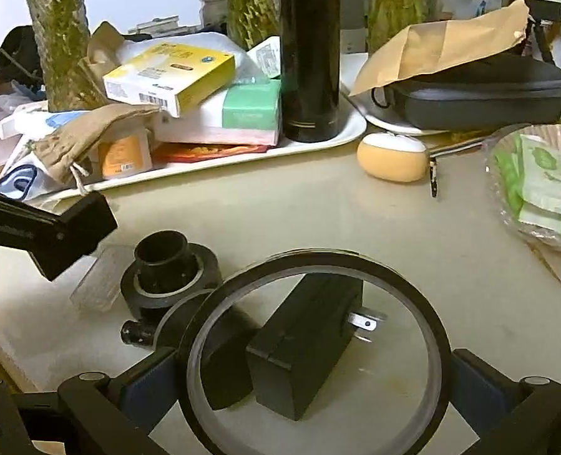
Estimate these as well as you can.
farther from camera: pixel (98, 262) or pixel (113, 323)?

pixel (98, 262)

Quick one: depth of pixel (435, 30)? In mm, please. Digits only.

469

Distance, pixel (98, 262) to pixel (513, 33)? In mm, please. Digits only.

417

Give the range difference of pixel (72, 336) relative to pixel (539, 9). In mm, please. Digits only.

-217

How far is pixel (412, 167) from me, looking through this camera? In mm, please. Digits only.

422

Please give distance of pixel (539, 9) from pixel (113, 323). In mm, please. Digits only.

648

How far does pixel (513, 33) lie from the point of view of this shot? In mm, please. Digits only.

356

